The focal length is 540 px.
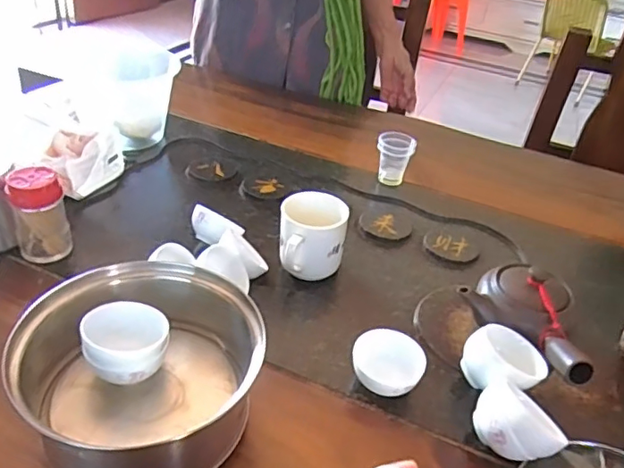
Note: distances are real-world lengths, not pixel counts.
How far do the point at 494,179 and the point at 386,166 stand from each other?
183 mm

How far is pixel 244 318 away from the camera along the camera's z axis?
397 mm

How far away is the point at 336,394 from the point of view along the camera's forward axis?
1.528ft

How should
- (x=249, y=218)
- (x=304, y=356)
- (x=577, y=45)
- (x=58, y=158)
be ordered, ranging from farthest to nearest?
(x=577, y=45) → (x=249, y=218) → (x=58, y=158) → (x=304, y=356)

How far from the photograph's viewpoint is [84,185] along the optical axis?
0.66 m

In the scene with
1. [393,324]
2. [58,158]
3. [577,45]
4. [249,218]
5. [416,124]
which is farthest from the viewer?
[577,45]

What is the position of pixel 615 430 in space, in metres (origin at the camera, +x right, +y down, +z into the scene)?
(0.258, 0.168, 0.464)

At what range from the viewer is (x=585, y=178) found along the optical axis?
2.795ft

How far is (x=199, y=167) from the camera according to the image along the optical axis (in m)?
0.76

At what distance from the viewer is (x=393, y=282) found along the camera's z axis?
24.10 inches

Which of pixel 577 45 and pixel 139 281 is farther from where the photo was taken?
pixel 577 45

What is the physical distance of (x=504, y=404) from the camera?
41.6 centimetres

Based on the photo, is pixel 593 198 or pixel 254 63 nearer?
pixel 593 198

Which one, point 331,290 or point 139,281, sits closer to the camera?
point 139,281

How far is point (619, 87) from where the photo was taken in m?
1.27

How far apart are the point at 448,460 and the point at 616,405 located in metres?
0.17

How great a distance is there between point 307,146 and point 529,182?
341mm

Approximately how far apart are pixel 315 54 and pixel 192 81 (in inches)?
10.38

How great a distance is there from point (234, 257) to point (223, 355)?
0.12 m

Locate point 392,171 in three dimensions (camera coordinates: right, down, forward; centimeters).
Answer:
(11.3, -8.8, 76.8)

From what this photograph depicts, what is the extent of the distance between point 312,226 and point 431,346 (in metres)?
0.17

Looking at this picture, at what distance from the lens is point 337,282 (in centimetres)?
61.2

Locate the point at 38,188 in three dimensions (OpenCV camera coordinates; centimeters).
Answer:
(-26.9, -4.4, 53.6)
